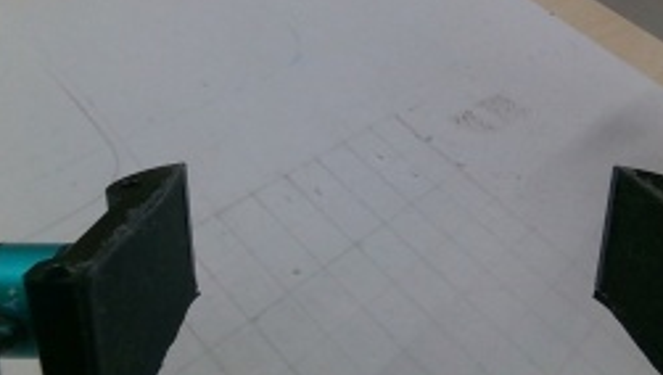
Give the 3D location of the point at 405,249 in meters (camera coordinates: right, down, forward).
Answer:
(0.034, 0.028, 0.261)

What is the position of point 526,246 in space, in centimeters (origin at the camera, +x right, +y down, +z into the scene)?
(9.5, 2.9, 27.8)

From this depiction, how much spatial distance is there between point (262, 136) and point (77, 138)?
0.280ft

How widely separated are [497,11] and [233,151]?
254 millimetres

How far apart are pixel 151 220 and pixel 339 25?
1.006ft

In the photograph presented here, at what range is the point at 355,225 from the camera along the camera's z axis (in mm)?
264

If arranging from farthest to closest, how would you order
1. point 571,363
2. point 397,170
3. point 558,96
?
point 558,96 > point 397,170 > point 571,363

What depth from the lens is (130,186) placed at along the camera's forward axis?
0.092m

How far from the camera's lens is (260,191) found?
264 mm

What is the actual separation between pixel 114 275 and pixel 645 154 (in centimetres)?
35.5

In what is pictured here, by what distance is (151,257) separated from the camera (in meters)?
0.082

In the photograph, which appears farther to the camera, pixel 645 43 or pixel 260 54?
pixel 645 43

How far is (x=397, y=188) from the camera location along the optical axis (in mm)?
285

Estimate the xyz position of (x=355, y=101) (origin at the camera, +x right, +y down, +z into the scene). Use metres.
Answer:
(0.014, -0.048, 0.321)

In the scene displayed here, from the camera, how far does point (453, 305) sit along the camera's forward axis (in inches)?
9.70

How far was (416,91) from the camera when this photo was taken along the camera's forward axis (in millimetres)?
339

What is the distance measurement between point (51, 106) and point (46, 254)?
219 mm

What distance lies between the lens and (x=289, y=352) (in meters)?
0.217

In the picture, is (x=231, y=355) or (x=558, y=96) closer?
(x=231, y=355)

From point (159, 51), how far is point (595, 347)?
0.261 meters

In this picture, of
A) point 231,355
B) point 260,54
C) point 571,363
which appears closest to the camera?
point 231,355

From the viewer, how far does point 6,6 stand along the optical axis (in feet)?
1.017

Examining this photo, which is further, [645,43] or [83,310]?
[645,43]
